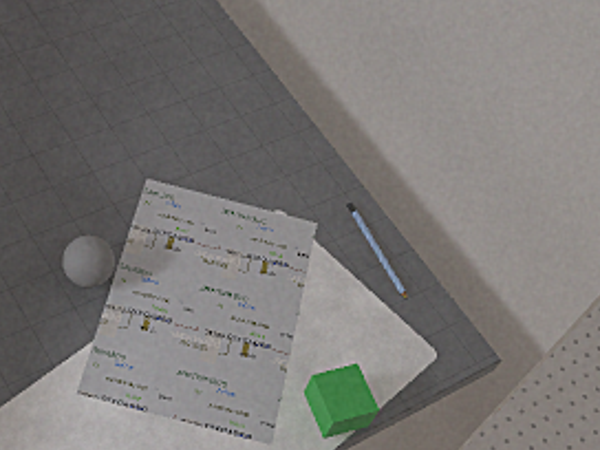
From the viewpoint of this photo, the ball seen at 89,261 is 102.6 centimeters away.
Along the camera's viewing axis, the spot at 153,276 is 109.3 centimeters out.
Measured from the camera, the spot at 159,197 is 116.0 centimeters away.
The distance between the camera and the spot at 197,230 comes out to 114.4 centimeters.
The segment joining the spot at 190,376 and the ball seen at 89,261 has a length of 16.3 centimeters.
